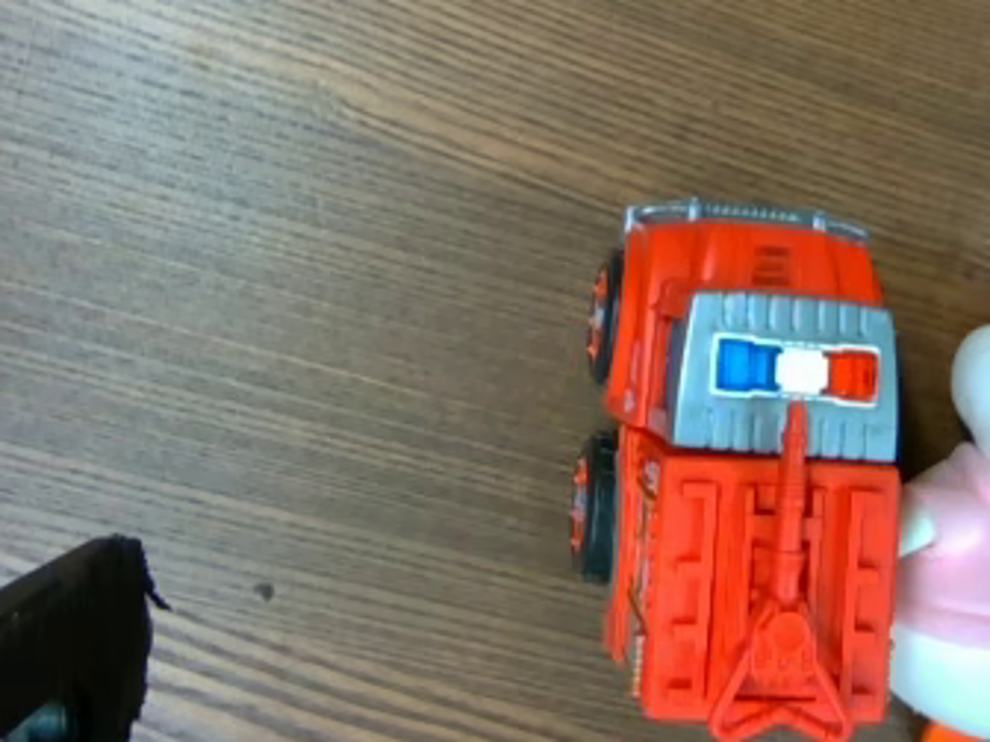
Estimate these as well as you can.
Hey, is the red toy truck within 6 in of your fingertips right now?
Yes
